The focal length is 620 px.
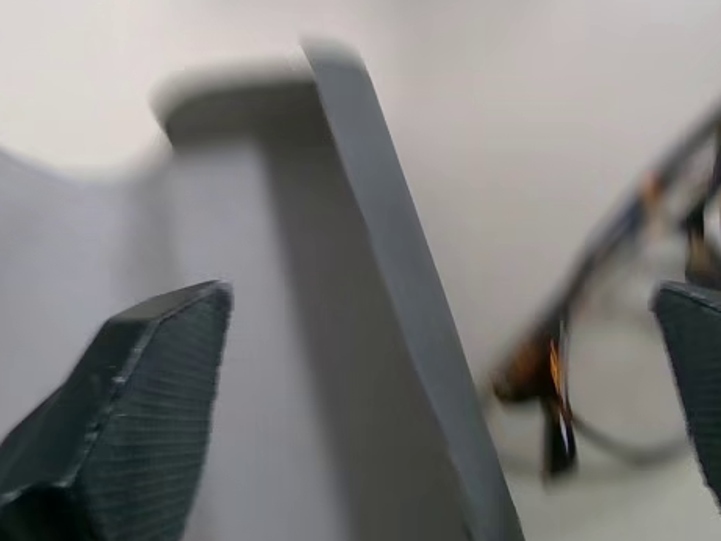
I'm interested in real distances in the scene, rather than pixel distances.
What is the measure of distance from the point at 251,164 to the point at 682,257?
4.85 inches

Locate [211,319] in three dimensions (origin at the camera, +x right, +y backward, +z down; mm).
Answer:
(-23, -97, 8)

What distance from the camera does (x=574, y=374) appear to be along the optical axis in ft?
0.48

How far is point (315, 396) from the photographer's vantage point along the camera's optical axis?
0.15 m

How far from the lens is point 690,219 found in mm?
165

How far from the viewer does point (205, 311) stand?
9.4 centimetres

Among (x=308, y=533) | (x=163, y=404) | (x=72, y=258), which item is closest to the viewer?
(x=163, y=404)

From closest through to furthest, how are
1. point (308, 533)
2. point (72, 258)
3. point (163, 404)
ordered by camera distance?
1. point (163, 404)
2. point (308, 533)
3. point (72, 258)

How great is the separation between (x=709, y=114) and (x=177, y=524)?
0.597 ft

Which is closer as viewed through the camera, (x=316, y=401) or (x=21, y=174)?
(x=316, y=401)

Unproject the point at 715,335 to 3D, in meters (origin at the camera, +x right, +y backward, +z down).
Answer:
(0.049, -0.082, 0.009)

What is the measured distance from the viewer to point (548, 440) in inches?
5.47

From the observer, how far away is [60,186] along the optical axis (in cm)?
18.5

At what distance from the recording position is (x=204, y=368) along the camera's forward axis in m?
0.09

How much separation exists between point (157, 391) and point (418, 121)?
13.2 centimetres

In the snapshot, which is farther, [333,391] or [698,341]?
[333,391]

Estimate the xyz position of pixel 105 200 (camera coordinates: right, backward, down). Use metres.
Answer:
(-0.074, -0.182, -0.020)

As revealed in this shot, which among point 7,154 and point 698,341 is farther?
point 7,154

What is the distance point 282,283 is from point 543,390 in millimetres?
71

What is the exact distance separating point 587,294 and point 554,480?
48 mm

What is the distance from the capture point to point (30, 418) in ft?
0.21

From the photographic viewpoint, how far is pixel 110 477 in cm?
6.3

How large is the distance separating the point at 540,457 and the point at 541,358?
24mm
